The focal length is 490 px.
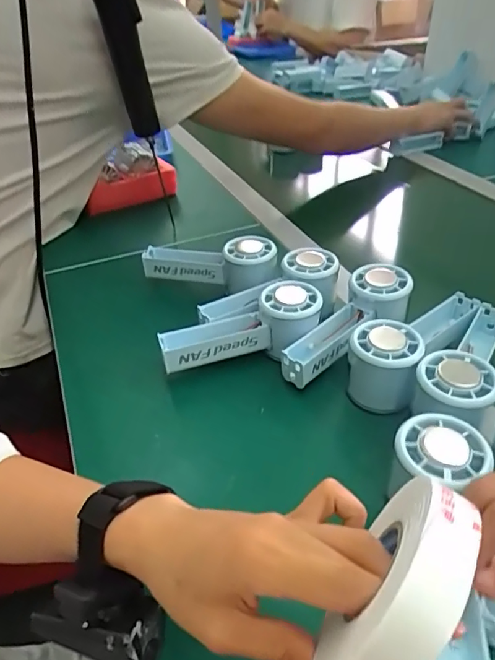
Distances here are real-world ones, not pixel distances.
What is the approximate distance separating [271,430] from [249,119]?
522mm

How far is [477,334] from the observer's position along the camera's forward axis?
46.7 centimetres

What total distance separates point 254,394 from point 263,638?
23.5 centimetres

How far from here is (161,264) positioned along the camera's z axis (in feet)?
1.80

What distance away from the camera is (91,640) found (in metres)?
0.25

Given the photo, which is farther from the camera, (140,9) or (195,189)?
(195,189)

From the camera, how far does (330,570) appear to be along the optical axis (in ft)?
0.62

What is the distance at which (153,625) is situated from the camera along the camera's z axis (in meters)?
0.25

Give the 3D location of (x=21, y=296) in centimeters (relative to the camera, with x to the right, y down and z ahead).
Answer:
(-30.0, -4.4, 65.0)

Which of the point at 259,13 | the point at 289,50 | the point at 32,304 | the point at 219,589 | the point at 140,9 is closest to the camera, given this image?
the point at 219,589

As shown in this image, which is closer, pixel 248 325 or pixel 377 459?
pixel 377 459

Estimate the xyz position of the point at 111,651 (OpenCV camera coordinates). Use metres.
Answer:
(-0.067, 0.157, 0.239)

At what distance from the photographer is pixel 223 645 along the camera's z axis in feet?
0.68

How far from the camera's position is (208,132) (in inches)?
39.10

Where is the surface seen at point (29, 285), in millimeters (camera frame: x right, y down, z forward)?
(-290, -60, 648)

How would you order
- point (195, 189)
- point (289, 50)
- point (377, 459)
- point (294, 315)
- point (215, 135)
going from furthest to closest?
point (289, 50)
point (215, 135)
point (195, 189)
point (294, 315)
point (377, 459)

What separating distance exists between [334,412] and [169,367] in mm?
149

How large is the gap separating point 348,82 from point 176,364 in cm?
111.4

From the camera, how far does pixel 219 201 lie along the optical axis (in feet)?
2.51

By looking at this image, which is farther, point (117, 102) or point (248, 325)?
point (117, 102)

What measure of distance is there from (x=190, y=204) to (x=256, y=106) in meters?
0.18

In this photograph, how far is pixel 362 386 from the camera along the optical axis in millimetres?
414

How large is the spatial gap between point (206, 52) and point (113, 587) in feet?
1.95
